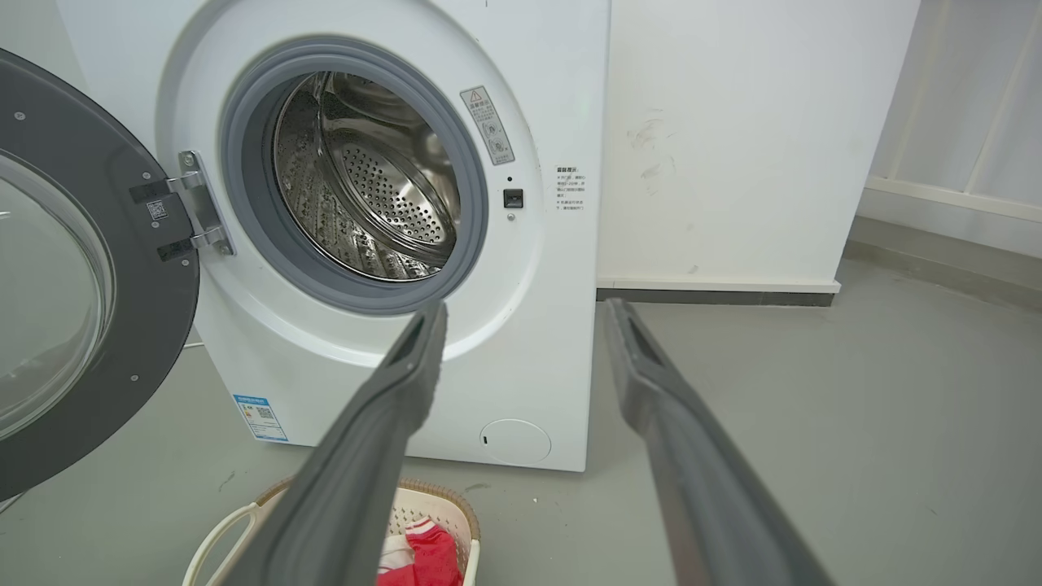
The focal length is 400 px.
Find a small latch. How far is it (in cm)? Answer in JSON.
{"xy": [190, 185], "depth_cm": 49.6}
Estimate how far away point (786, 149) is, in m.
0.90
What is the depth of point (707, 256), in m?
1.04
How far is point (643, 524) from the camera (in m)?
0.60
